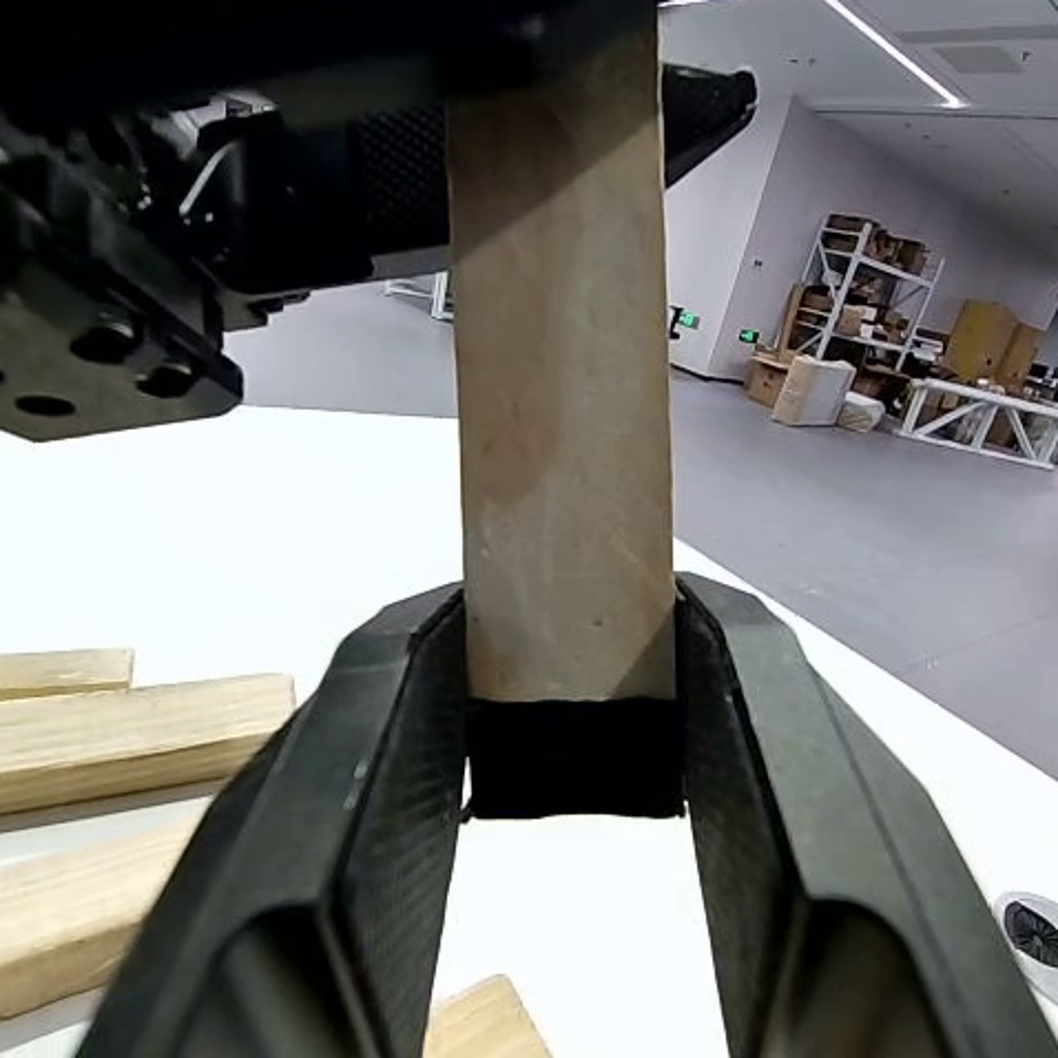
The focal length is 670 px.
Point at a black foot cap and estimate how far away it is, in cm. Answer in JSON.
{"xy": [578, 760], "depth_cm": 9.1}
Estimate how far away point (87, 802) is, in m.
0.24
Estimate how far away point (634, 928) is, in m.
0.24
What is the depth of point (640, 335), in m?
0.09
